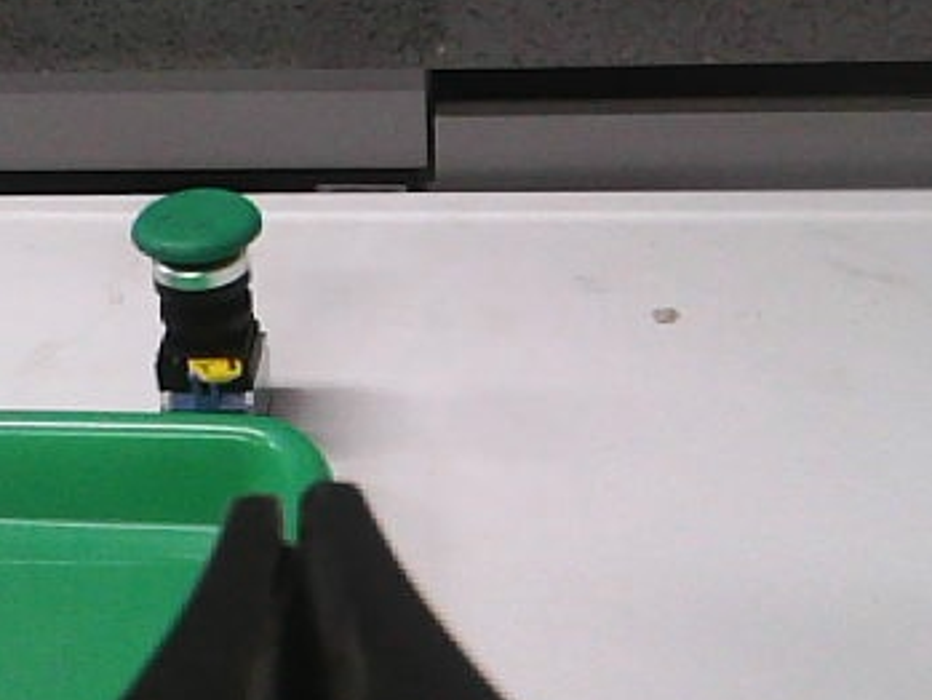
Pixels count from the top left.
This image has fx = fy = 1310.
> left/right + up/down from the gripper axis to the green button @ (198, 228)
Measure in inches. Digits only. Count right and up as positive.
[-1.2, -2.5]
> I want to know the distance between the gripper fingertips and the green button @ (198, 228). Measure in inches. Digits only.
10.6
